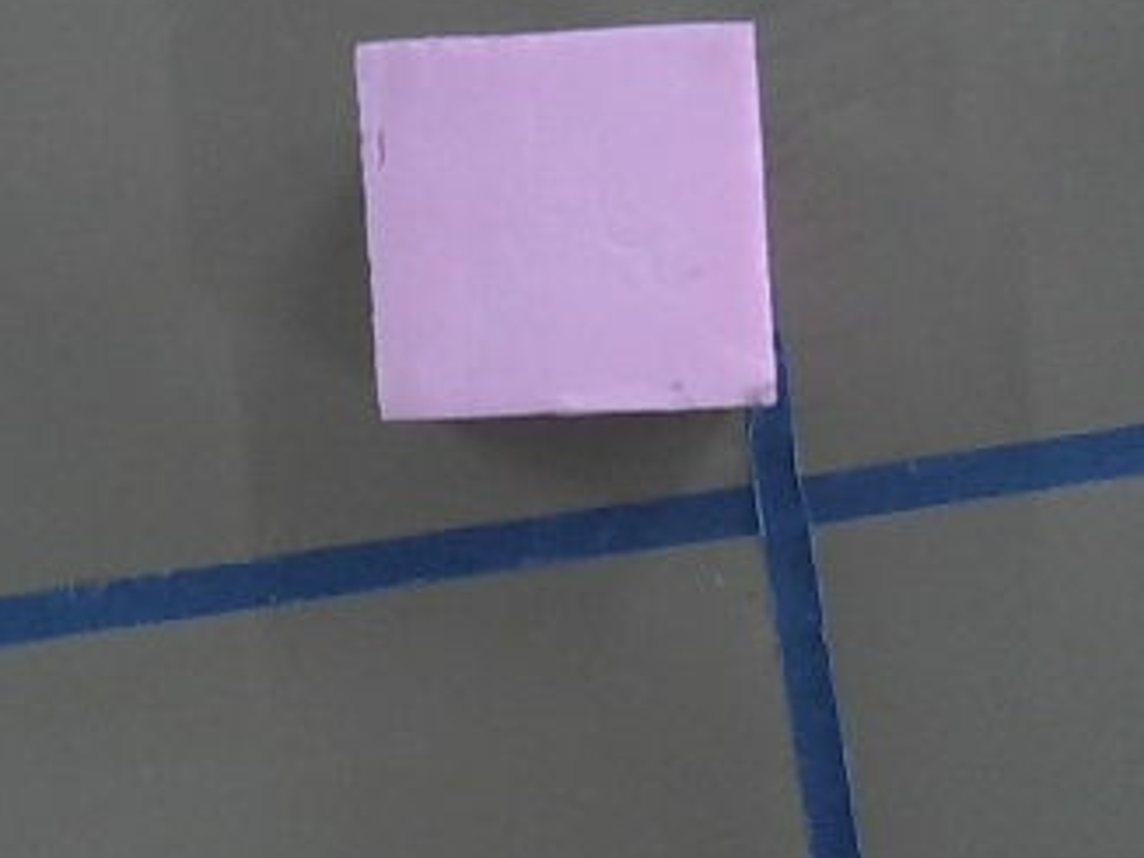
For the pink block at column 561, row 180, the width is 5.8 centimeters.
